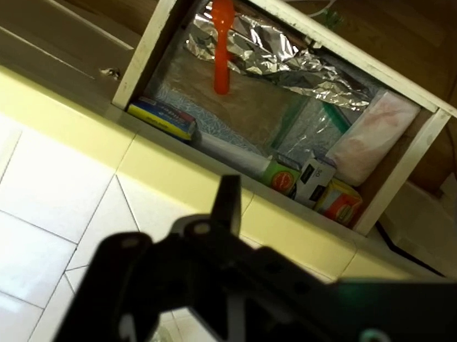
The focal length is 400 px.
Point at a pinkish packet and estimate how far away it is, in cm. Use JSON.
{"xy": [374, 134], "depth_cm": 64.2}
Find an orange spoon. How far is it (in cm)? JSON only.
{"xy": [221, 49], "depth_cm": 59.6}
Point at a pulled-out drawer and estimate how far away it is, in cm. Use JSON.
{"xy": [152, 29], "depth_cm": 53.5}
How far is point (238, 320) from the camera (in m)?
0.099
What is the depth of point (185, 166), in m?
0.461
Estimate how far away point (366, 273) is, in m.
0.524
